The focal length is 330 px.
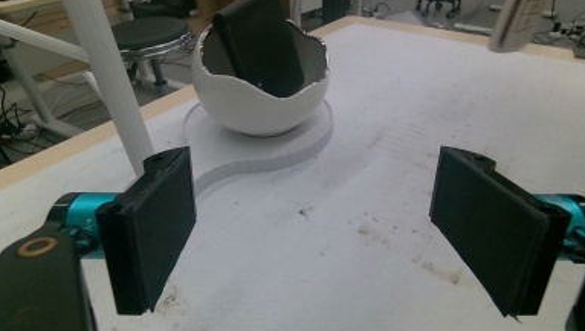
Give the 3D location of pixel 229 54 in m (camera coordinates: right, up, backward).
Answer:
(-0.053, 0.095, -0.280)

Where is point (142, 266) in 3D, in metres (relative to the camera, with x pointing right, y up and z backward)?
(-0.030, -0.020, -0.066)

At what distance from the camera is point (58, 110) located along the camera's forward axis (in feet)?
5.64

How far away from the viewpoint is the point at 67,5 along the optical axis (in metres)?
0.18

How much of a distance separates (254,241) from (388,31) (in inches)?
21.43

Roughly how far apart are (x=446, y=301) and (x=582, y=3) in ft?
12.17

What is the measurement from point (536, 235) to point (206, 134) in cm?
31.7

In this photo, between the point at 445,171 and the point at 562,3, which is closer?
the point at 445,171

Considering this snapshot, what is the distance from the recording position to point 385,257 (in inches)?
9.45

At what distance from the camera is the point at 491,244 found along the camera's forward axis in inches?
3.06

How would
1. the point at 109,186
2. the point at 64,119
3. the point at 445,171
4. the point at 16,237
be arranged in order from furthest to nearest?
the point at 64,119, the point at 109,186, the point at 16,237, the point at 445,171

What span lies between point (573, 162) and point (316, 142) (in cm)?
24.2

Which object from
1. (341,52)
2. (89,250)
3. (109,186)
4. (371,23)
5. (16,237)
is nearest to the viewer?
(89,250)

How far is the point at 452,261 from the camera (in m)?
0.23

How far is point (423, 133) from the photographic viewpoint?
14.21 inches

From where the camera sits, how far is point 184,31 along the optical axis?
3.653 ft

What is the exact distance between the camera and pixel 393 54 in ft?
1.79

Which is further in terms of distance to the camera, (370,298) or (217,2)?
(217,2)

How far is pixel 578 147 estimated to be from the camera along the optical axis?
1.103 ft

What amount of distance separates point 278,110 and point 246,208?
3.54 inches

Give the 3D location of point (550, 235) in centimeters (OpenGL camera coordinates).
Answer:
(4.9, -1.3, -6.4)

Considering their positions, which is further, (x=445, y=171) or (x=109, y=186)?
(x=109, y=186)

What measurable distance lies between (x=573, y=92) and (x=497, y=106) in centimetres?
11.4
